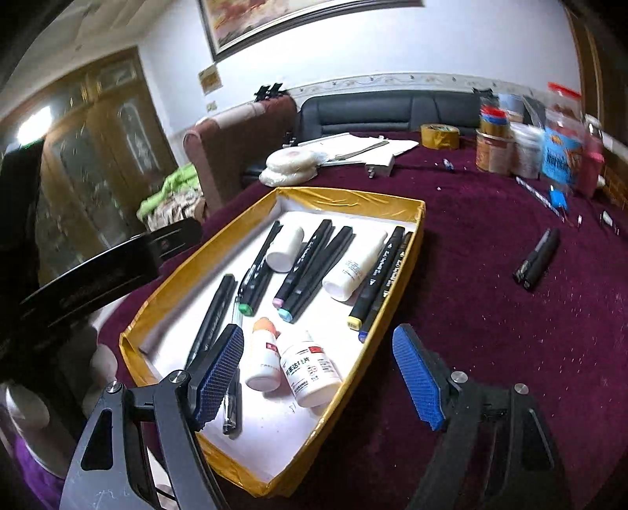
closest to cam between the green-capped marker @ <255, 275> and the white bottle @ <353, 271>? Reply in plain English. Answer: Looking at the green-capped marker @ <255, 275> and the white bottle @ <353, 271>, the camera sits closer to the white bottle.
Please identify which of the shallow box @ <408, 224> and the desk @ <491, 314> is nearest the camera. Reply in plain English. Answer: From the camera's viewpoint, the closer of the shallow box @ <408, 224> and the desk @ <491, 314> is the desk.
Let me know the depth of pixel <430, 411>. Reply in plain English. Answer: Pixel <430, 411> has a depth from the camera of 6.6 cm.
